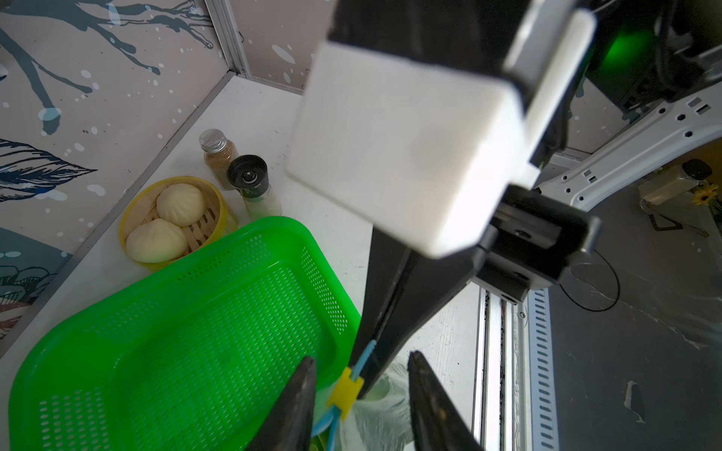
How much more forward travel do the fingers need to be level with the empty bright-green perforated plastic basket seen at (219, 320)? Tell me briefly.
Still 241 millimeters.
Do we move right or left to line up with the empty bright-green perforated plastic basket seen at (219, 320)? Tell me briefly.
Left.
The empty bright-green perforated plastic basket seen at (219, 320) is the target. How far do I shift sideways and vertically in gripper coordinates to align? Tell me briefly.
Shift 232 millimeters left and 238 millimeters down.
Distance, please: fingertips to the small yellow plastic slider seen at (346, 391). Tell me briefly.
It measures 22 millimeters.
